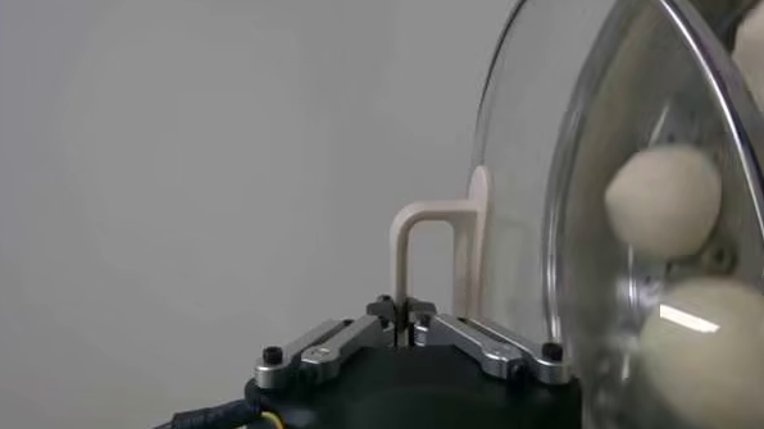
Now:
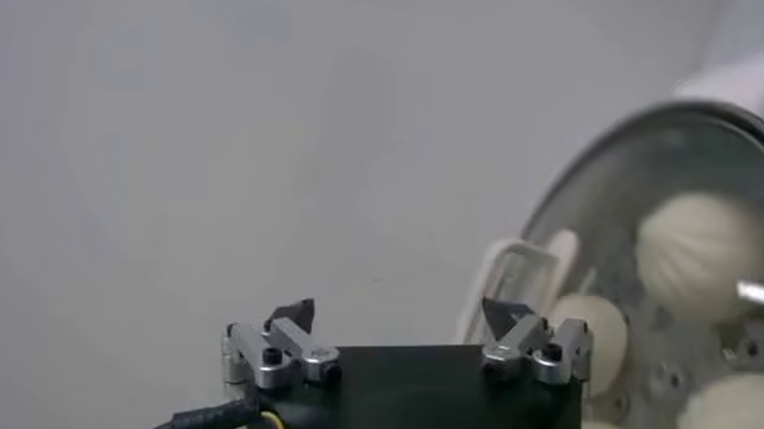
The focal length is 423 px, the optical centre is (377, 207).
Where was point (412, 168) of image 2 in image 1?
[439, 64]
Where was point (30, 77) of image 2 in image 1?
[25, 53]
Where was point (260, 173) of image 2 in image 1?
[280, 104]
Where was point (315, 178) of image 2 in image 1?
[338, 97]
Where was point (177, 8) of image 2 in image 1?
out of view
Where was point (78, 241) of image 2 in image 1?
[119, 210]
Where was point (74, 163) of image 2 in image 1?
[94, 133]
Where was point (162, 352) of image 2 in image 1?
[226, 302]
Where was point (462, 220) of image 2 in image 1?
[503, 111]
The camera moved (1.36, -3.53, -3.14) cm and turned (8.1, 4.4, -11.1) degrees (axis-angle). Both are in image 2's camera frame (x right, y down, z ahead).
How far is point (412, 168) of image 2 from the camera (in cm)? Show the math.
In image 1: (439, 64)
Lens distortion: small
Corrected for the turn = (439, 64) rotated by (-8.1, -4.4, 11.1) degrees = (424, 139)
Parallax in y = 139 - 168 = -29 px
Pixels from centre = 139 - 207 = -68 px
Depth = (focal length * move down - pixels from centre * move ahead) / parallax = (423 * (-3.53) - (-68) * (-3.14)) / (-29) = (-1493.19 - 213.52) / (-29) = -1706.71 / (-29) = 58.9 cm
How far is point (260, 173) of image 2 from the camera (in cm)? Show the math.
In image 1: (280, 104)
Lens distortion: small
Corrected for the turn = (280, 104) rotated by (-8.1, -4.4, 11.1) degrees = (264, 144)
Parallax in y = 144 - 173 = -29 px
Pixels from centre = 144 - 207 = -63 px
Depth = (focal length * move down - pixels from centre * move ahead) / parallax = (423 * (-3.53) - (-63) * (-3.14)) / (-29) = (-1493.19 - 197.82) / (-29) = -1691.01 / (-29) = 58.3 cm
